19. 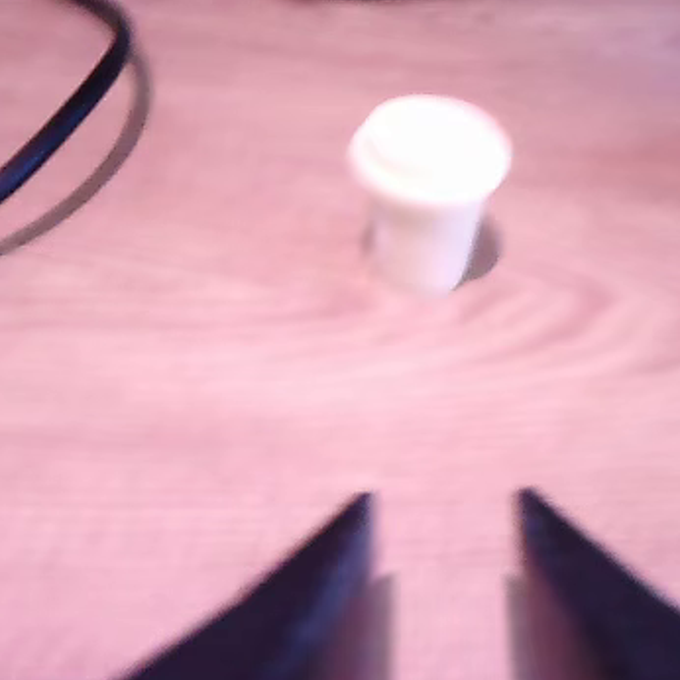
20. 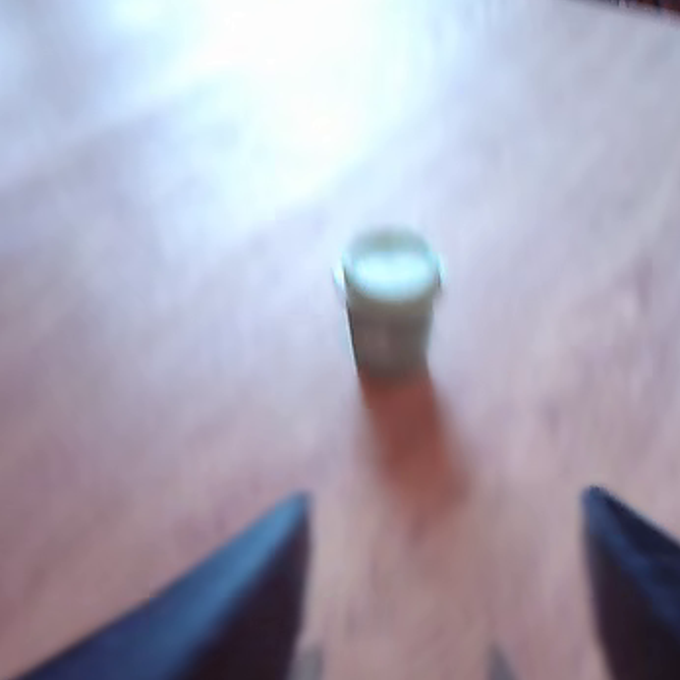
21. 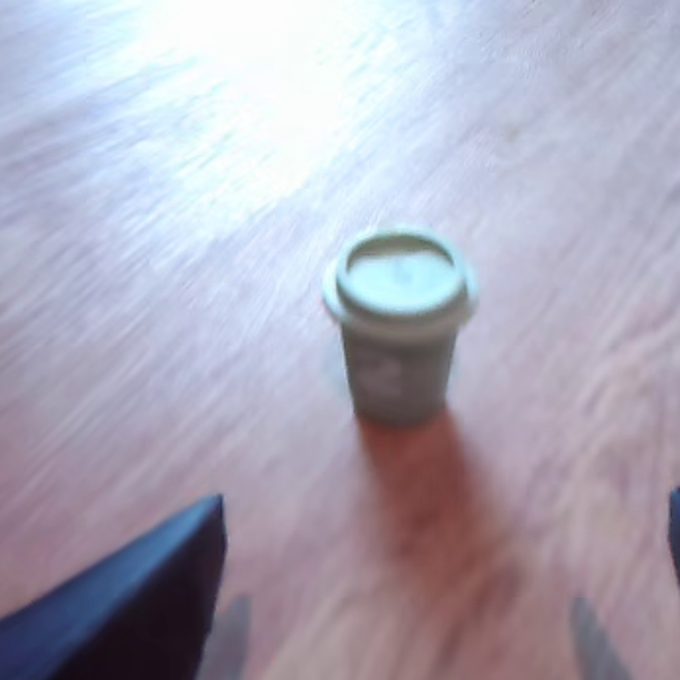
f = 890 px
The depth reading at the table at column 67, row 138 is 33.8 centimeters.
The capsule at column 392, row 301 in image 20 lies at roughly 28.4 centimeters from the camera.
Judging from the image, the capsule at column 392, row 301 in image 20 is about 5.3 centimeters long.
